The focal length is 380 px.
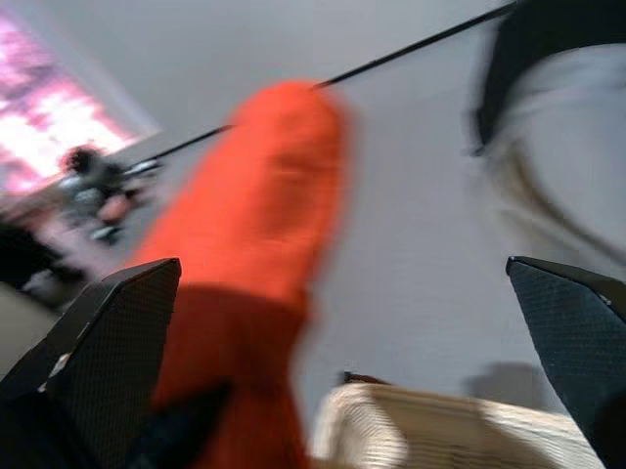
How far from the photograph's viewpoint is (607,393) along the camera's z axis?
0.245 feet

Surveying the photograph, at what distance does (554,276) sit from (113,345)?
96 millimetres

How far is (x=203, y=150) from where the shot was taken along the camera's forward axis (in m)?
2.25

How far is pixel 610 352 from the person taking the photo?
0.241 ft

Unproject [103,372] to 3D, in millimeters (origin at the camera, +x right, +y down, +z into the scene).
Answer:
(-37, 25, 68)

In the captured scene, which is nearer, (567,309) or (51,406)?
(51,406)

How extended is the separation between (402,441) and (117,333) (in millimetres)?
336

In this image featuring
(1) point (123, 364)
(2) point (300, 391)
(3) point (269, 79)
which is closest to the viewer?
(1) point (123, 364)

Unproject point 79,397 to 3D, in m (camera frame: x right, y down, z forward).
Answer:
(-0.037, 0.026, 0.060)

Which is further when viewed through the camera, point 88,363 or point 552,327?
point 552,327

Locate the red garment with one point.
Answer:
[254, 225]

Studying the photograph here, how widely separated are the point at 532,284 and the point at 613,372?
0.090 ft

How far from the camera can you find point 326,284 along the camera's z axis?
3.490 ft

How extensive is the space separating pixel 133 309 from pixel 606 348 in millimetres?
97

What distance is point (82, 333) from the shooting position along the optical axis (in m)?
0.07

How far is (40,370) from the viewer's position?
0.188ft

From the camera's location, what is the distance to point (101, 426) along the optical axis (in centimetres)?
6.5

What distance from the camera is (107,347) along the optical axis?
70mm
